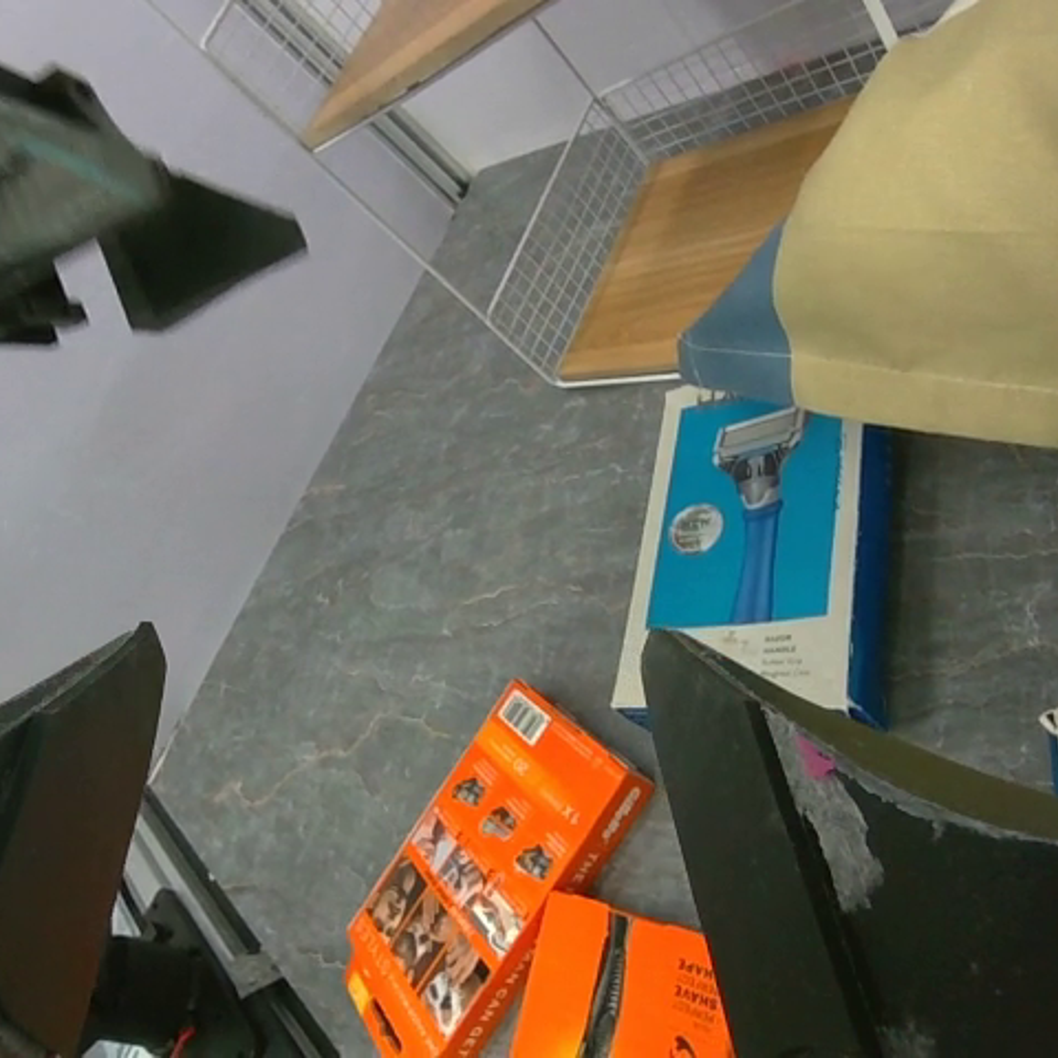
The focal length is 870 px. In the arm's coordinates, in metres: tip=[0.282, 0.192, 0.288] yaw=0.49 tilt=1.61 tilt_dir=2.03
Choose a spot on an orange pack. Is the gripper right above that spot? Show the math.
Orange pack: at (527, 821)
Going straight down, the gripper lands at: (962, 981)
Error right in the picture ≈ -0.158 m
Error up in the picture ≈ 0.100 m
Picture right, in the arm's axes = (cos(yaw), sin(yaw)) = (cos(0.49), sin(0.49)) = (0.882, 0.471)
Picture up, in the arm's axes = (-sin(yaw), cos(yaw)) = (-0.471, 0.882)
Move = error right · picture right + error up · picture up = -0.158 · (0.882, 0.471) + 0.100 · (-0.471, 0.882) = (-0.186, 0.014) m
New position = tip + move = (0.282, 0.192) + (-0.186, 0.014) = (0.096, 0.206) m
Length of the move = √((-0.186)² + 0.014²) = 0.187 m
Lined up (within 0.02 m)? 0.187 ≥ 0.02, so no
